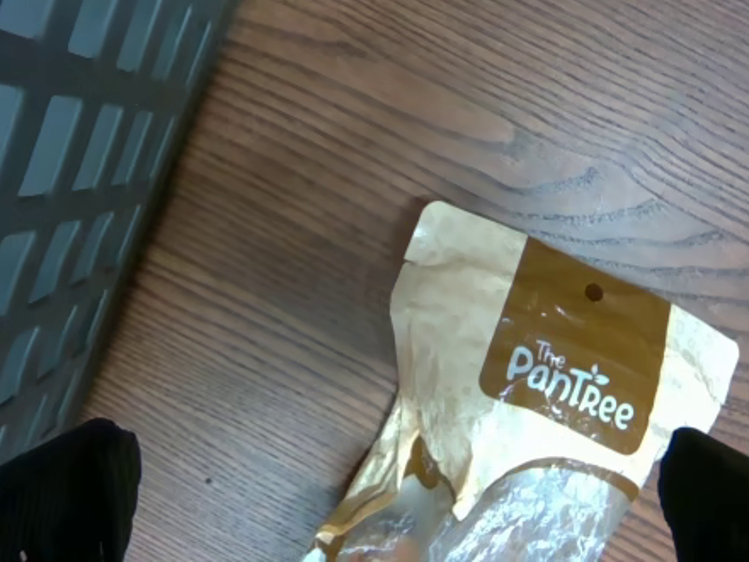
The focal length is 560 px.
Q: Determine the left-right offset of the brown pouch at (559, 367) from the fingertips. (Unit: millimeters)
A: 64mm right, more or less.
Q: What is the remaining forward travel for the fingers to reach the brown pouch at (559, 367) in millimeters?
A: Estimated 99mm.
